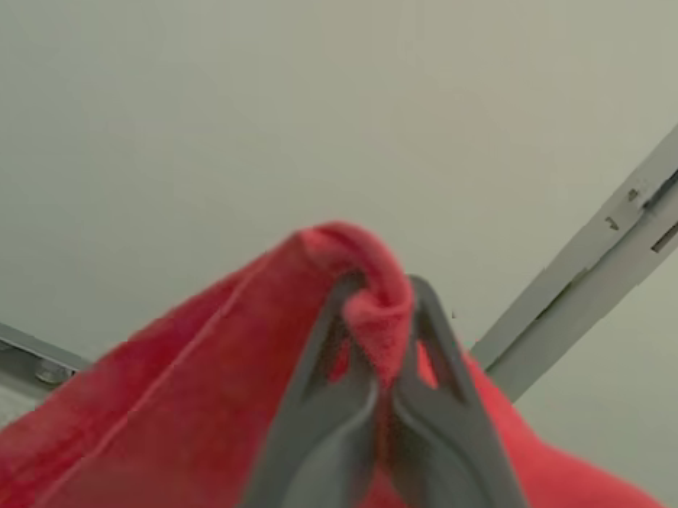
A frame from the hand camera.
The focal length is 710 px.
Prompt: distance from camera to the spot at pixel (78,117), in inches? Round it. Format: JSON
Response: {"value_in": 23}

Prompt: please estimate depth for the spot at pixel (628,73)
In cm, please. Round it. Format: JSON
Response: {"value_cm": 53}

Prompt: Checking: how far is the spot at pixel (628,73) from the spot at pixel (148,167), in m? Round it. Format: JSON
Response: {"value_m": 0.39}

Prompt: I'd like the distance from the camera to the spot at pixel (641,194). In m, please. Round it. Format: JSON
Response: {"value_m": 0.58}

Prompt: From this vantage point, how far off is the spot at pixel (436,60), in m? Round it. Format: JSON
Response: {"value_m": 0.53}

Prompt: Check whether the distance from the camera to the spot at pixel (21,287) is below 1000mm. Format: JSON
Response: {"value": true}

